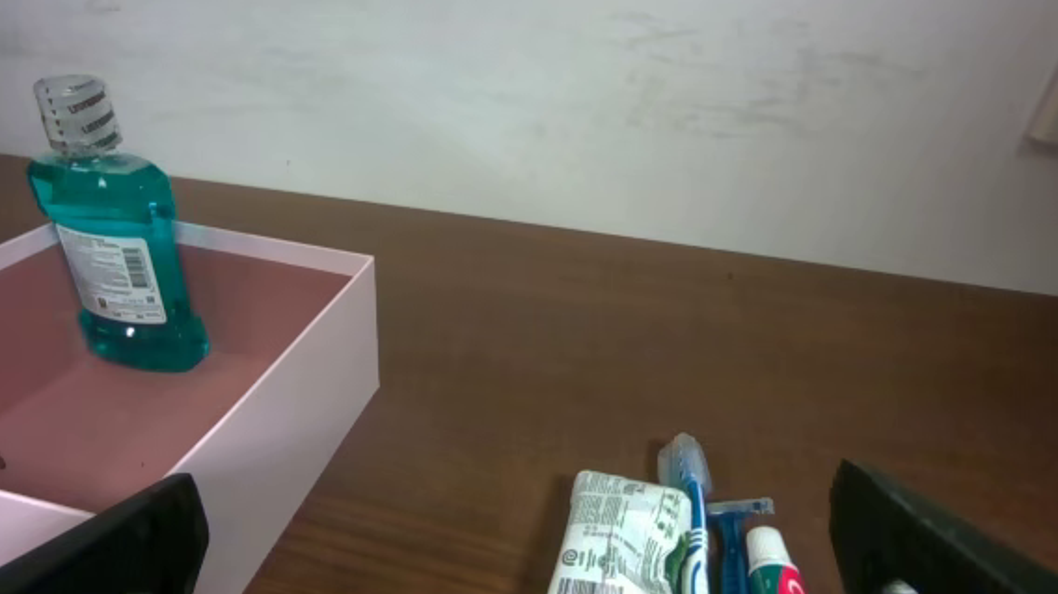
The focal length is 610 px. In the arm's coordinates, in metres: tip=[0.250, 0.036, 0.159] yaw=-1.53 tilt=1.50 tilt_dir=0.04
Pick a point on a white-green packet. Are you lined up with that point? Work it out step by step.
White-green packet: pixel (621, 557)
Spot straight below the gripper: below the image
Error right in the image ≈ 0.062 m
Error up in the image ≈ 0.097 m
Image right, in the arm's axes = (cos(yaw), sin(yaw)) = (cos(-1.53), sin(-1.53)) = (0.041, -0.999)
Image up, in the arm's axes = (-sin(yaw), cos(yaw)) = (0.999, 0.041)
Move = error right · image right + error up · image up = 0.062 · (0.041, -0.999) + 0.097 · (0.999, 0.041) = (0.099, -0.058) m
New position = tip + move = (0.250, 0.036) + (0.099, -0.058) = (0.349, -0.022) m
Distance to move = √(0.099² + (-0.058)²) = 0.115 m
Lined up (within 0.02 m)? 0.115 ≥ 0.02, so no
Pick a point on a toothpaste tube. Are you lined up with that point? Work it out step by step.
Toothpaste tube: pixel (779, 587)
Spot straight below the gripper: below the image
Error right in the image ≈ 0.131 m
Error up in the image ≈ 0.096 m
Image right, in the arm's axes = (cos(yaw), sin(yaw)) = (cos(-1.53), sin(-1.53)) = (0.041, -0.999)
Image up, in the arm's axes = (-sin(yaw), cos(yaw)) = (0.999, 0.041)
Move = error right · image right + error up · image up = 0.131 · (0.041, -0.999) + 0.096 · (0.999, 0.041) = (0.101, -0.127) m
New position = tip + move = (0.250, 0.036) + (0.101, -0.127) = (0.351, -0.091) m
Distance to move = √(0.101² + (-0.127)²) = 0.162 m
Lined up (within 0.02 m)? 0.162 ≥ 0.02, so no
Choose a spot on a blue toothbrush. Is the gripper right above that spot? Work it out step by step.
Blue toothbrush: pixel (682, 472)
Spot straight below the gripper: below the image
Error right in the image ≈ 0.108 m
Error up in the image ≈ 0.163 m
Image right, in the arm's axes = (cos(yaw), sin(yaw)) = (cos(-1.53), sin(-1.53)) = (0.041, -0.999)
Image up, in the arm's axes = (-sin(yaw), cos(yaw)) = (0.999, 0.041)
Move = error right · image right + error up · image up = 0.108 · (0.041, -0.999) + 0.163 · (0.999, 0.041) = (0.167, -0.101) m
New position = tip + move = (0.250, 0.036) + (0.167, -0.101) = (0.417, -0.065) m
Distance to move = √(0.167² + (-0.101)²) = 0.195 m
Lined up (within 0.02 m)? 0.195 ≥ 0.02, so no
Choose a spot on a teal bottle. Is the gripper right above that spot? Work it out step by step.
Teal bottle: pixel (99, 187)
Spot straight below the gripper: below the image
Error right in the image ≈ -0.204 m
Error up in the image ≈ 0.229 m
Image right, in the arm's axes = (cos(yaw), sin(yaw)) = (cos(-1.53), sin(-1.53)) = (0.041, -0.999)
Image up, in the arm's axes = (-sin(yaw), cos(yaw)) = (0.999, 0.041)
Move = error right · image right + error up · image up = -0.204 · (0.041, -0.999) + 0.229 · (0.999, 0.041) = (0.220, 0.213) m
New position = tip + move = (0.250, 0.036) + (0.220, 0.213) = (0.470, 0.249) m
Distance to move = √(0.220² + 0.213²) = 0.306 m
Lined up (within 0.02 m)? 0.306 ≥ 0.02, so no
